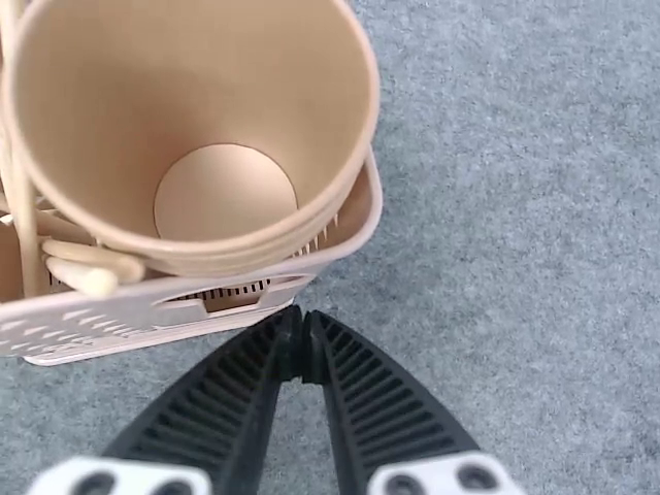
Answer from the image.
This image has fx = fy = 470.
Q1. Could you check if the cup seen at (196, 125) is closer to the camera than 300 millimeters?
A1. yes

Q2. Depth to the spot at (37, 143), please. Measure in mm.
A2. 98 millimeters

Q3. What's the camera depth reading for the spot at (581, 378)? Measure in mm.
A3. 298 millimeters

